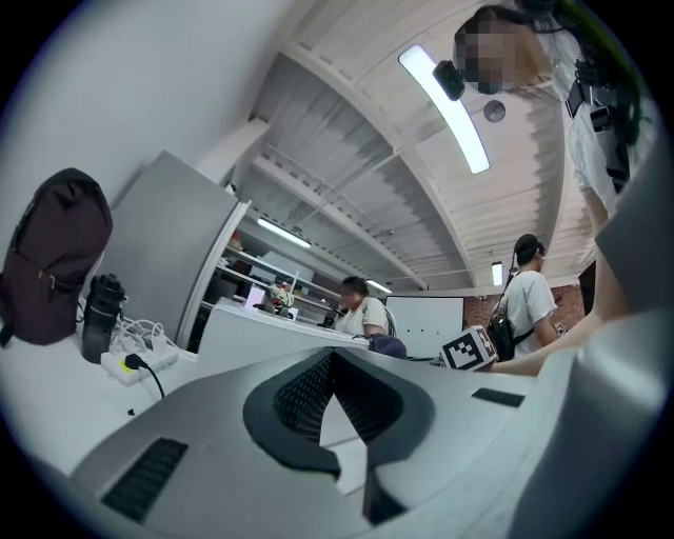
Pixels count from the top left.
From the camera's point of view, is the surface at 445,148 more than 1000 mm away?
yep

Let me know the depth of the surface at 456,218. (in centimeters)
212.1 cm

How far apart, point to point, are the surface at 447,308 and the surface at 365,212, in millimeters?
1983 mm

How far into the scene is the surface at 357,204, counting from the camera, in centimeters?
252.0 cm

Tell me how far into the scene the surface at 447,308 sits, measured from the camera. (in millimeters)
1885 mm

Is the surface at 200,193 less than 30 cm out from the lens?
nope

